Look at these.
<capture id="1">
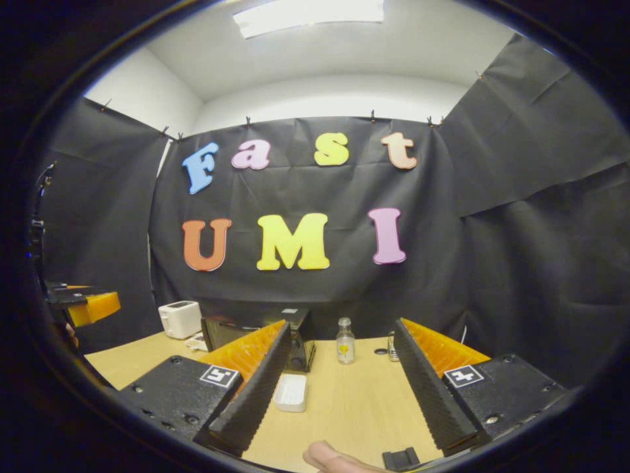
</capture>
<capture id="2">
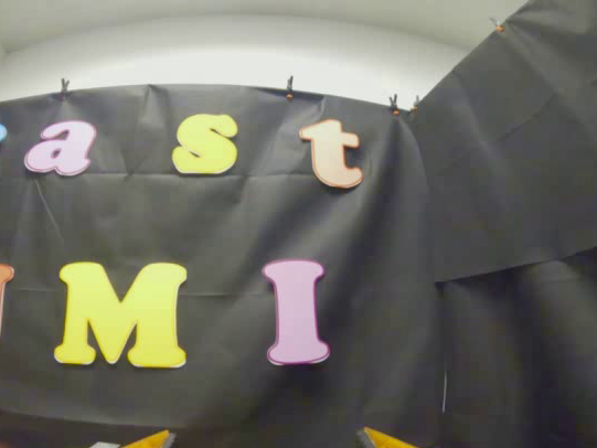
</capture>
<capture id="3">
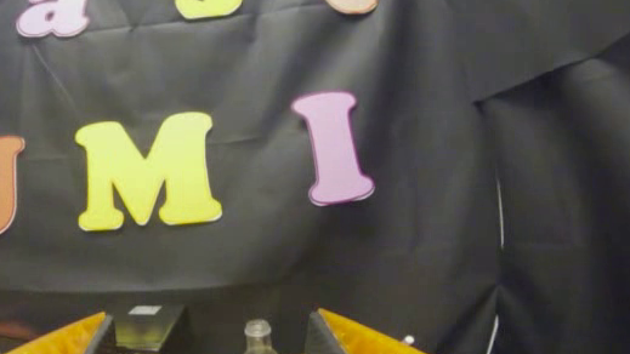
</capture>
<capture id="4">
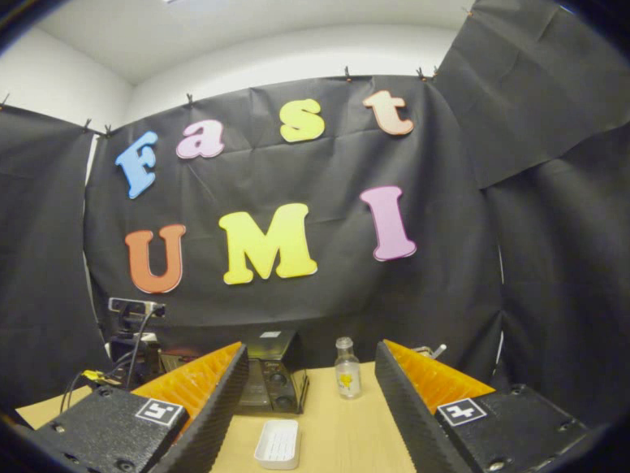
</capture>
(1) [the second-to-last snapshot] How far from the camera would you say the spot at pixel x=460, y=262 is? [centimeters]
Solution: Approximately 94.3 centimeters.
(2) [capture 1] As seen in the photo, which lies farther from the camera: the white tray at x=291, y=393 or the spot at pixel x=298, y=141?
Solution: The farther one is the spot at pixel x=298, y=141.
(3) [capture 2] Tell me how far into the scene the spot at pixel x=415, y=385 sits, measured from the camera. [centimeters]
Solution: 83.0 centimeters from the camera.
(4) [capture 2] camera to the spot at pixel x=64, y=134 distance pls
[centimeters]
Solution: That's 93.9 centimeters.
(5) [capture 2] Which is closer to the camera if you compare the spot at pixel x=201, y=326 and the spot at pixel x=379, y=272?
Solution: The spot at pixel x=201, y=326.
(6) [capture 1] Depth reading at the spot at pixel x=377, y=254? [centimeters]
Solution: 96.1 centimeters, roughly.
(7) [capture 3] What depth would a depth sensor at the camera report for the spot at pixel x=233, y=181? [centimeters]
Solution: Maybe 90.7 centimeters.
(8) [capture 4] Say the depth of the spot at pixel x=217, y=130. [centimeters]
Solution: 103.4 centimeters, roughly.
